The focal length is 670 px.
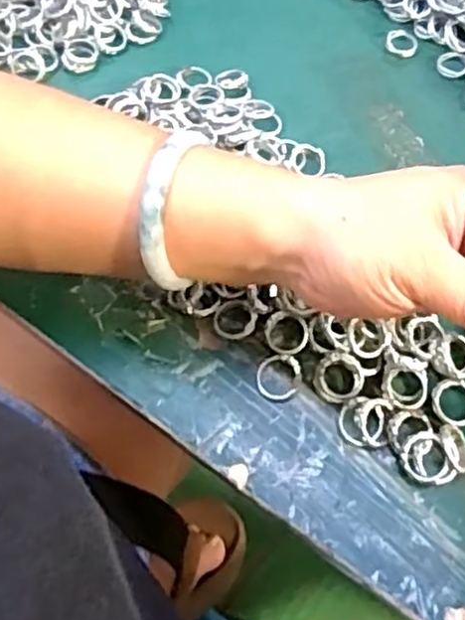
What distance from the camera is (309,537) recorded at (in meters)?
0.30

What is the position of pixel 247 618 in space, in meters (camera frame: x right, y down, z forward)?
(0.029, 0.399, 0.974)

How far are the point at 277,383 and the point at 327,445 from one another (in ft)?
0.12

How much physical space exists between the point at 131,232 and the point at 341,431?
134mm

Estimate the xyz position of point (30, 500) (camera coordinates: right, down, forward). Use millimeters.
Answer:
(-58, 54, 221)

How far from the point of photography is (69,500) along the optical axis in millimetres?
234

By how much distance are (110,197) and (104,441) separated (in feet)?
0.85

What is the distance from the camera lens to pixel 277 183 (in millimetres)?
262

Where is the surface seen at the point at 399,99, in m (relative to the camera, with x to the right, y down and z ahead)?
(0.108, -0.137, 0.409)

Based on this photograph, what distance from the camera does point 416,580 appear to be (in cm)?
29.5

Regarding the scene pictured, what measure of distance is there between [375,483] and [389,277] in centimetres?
11.6

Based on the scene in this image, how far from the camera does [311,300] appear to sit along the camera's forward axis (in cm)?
27.4

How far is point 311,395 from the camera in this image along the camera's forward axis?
1.086 ft

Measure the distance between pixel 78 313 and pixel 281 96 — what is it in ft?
0.60

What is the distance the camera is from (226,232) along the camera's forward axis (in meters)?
0.27

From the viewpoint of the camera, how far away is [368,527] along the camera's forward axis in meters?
0.30

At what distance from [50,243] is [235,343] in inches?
4.04

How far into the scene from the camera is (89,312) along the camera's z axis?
35.9 centimetres
